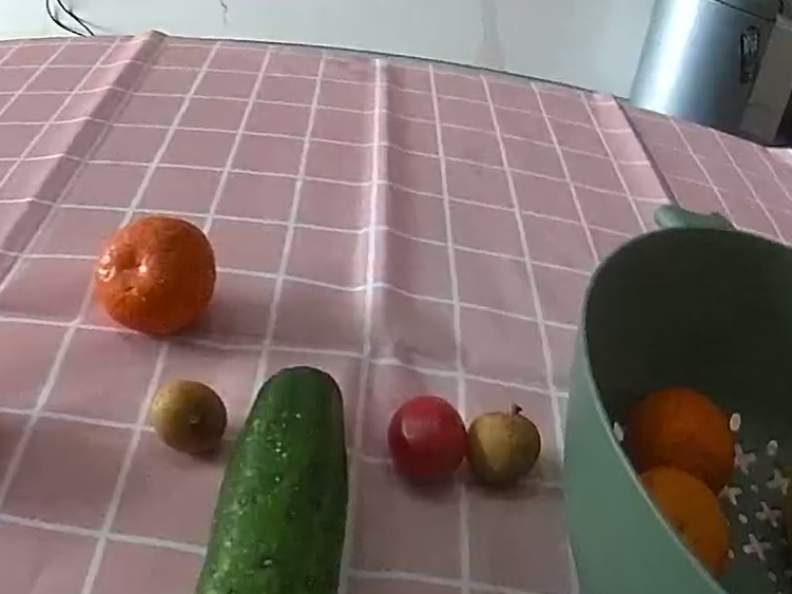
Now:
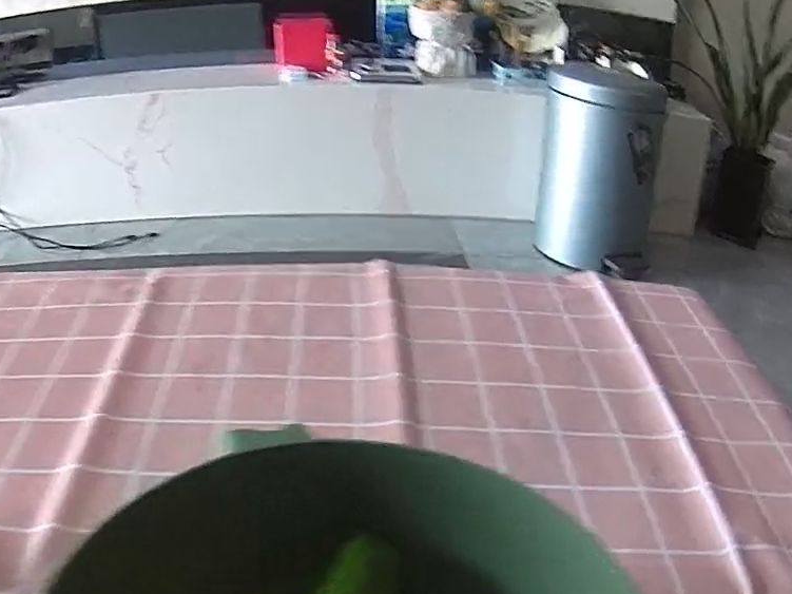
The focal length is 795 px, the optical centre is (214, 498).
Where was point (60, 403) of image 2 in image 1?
[329, 166]
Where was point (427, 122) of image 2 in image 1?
out of view
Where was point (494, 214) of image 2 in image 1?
[587, 85]
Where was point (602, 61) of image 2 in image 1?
out of view
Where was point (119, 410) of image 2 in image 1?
[401, 182]
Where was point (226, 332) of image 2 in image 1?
[483, 128]
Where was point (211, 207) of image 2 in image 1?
[302, 35]
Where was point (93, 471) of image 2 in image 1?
[399, 237]
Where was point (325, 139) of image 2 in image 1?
out of view
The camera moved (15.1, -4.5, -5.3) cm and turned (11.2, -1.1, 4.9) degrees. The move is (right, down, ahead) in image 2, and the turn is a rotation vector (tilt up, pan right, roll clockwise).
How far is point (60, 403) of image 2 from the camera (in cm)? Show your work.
Match in image 1: (329, 166)
Lens distortion: too large to triangulate
Depth ~ 47.6 cm
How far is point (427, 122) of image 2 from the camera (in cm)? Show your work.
Match in image 1: out of view, so can't triangulate
Depth ~ 151.3 cm
